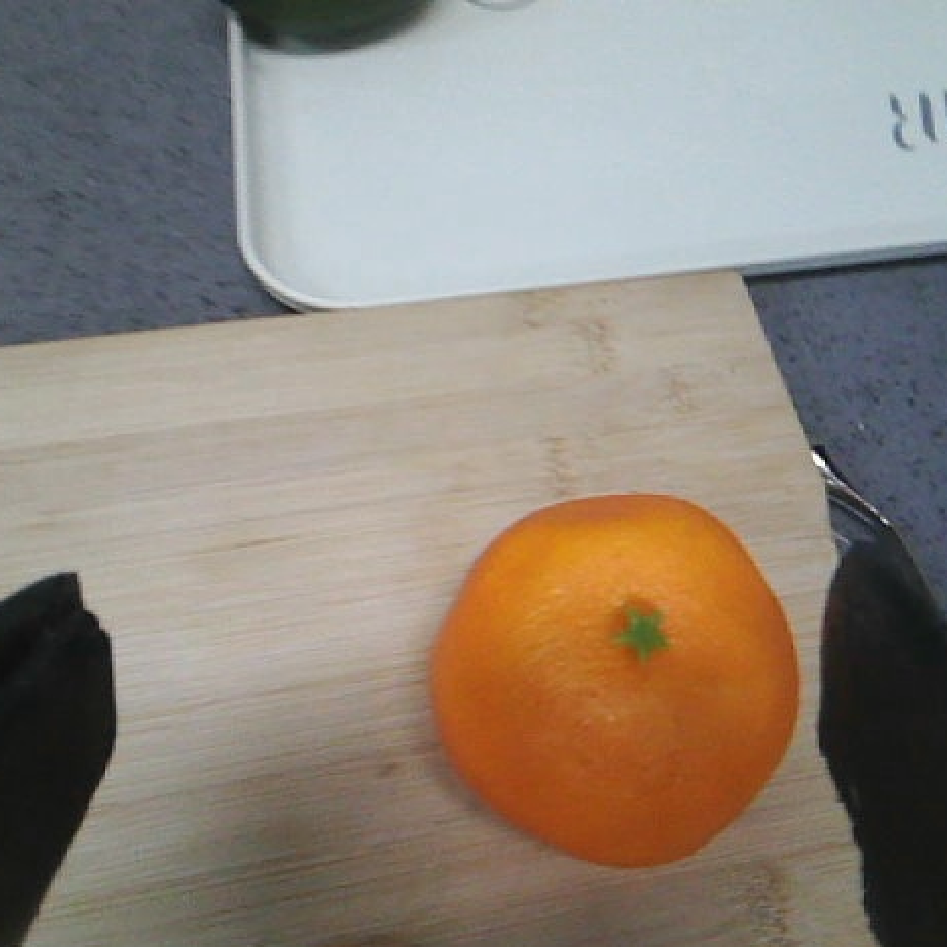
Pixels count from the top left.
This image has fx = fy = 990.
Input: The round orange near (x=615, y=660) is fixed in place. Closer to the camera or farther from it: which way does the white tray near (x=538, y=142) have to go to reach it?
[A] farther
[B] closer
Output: [B]
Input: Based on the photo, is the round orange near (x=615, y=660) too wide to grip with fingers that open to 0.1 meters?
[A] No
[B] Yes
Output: [A]
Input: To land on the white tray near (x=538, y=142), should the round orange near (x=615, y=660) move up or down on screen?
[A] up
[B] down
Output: [A]
